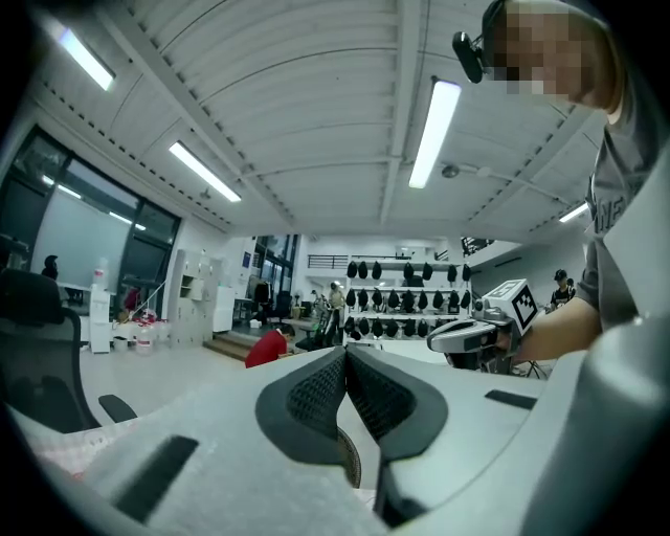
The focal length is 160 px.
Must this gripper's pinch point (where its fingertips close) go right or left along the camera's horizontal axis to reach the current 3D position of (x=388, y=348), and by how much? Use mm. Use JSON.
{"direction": "right", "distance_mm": 476}

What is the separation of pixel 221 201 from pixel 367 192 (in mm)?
2863

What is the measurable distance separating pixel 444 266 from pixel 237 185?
3.697 metres

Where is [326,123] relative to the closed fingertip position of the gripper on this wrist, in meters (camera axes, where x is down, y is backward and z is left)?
(-1.572, -1.194, 0.162)

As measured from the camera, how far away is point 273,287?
523.0 cm

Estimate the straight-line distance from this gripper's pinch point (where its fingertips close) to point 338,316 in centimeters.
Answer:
260.2

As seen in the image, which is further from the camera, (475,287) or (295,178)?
(475,287)

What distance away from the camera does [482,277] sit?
17.545 feet

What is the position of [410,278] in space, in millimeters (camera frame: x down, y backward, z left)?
(159, -2385, -1103)

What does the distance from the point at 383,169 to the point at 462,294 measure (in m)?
2.243

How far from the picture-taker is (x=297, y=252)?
5.414m

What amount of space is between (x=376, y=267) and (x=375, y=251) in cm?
330.4

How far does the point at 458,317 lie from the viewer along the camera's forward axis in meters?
2.151

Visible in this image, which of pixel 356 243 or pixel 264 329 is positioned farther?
pixel 356 243

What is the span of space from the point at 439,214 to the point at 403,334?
94.09 inches

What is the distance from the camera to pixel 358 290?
2395 mm

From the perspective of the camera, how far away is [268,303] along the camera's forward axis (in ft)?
16.690

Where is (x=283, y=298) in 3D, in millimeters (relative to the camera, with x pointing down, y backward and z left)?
(963, -4886, 1851)

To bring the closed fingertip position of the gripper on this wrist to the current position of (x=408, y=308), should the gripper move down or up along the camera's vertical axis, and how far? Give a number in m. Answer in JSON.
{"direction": "down", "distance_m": 0.546}

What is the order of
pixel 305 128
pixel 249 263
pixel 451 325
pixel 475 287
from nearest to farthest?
pixel 451 325 → pixel 305 128 → pixel 249 263 → pixel 475 287

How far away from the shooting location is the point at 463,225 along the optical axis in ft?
9.391

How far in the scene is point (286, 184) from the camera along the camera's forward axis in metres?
2.299

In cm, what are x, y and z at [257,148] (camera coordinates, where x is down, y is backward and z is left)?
(-151.6, -157.1, 105.0)

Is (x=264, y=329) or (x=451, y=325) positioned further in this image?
(x=264, y=329)

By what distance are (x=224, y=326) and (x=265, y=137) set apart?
3.751 metres

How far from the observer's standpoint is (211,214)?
10.079ft

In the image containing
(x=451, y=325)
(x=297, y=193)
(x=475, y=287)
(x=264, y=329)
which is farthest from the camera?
(x=475, y=287)
